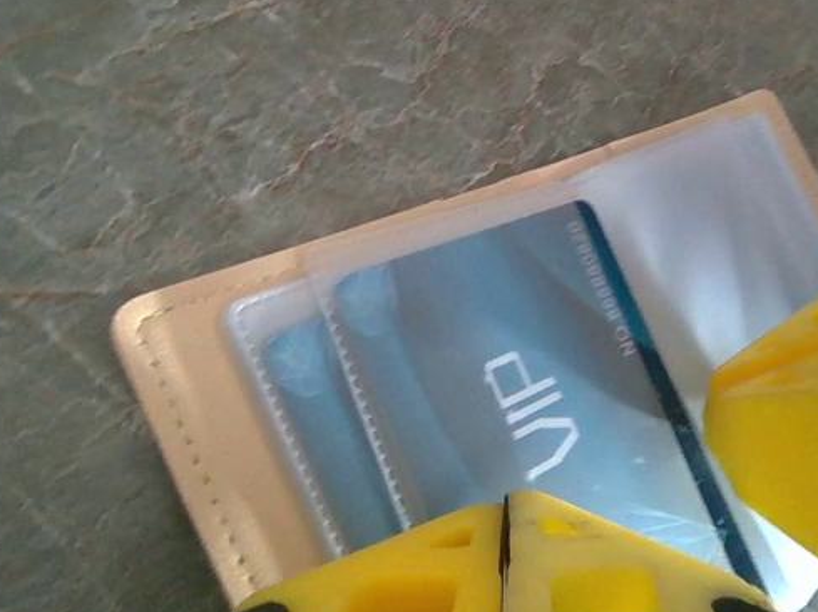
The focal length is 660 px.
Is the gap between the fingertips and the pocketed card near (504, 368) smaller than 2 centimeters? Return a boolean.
false
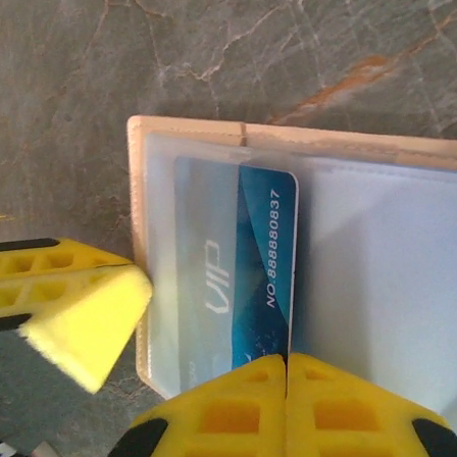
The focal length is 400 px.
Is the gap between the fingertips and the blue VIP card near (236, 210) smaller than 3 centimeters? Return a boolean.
false
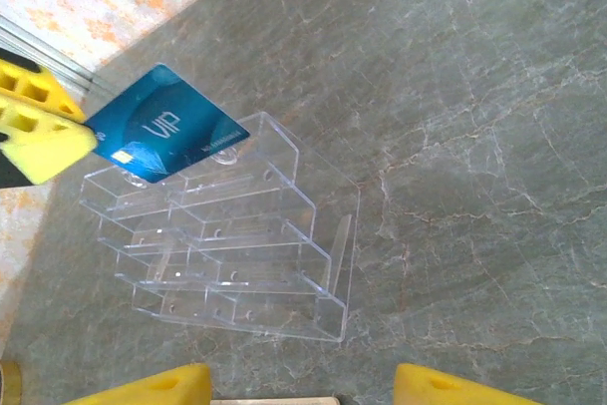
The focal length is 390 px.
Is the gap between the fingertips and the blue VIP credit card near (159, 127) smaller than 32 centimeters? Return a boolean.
true
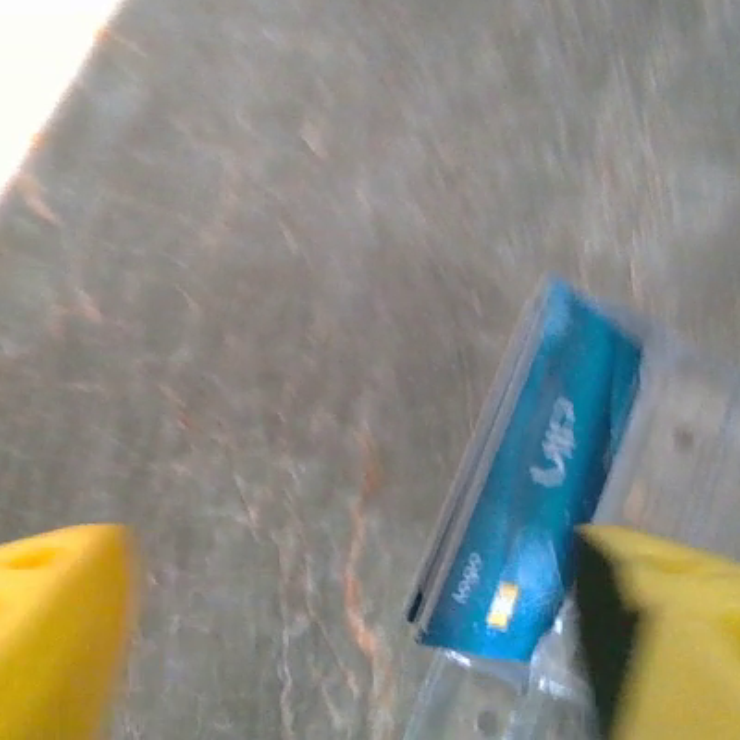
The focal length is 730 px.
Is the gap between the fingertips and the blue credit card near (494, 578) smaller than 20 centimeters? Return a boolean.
true
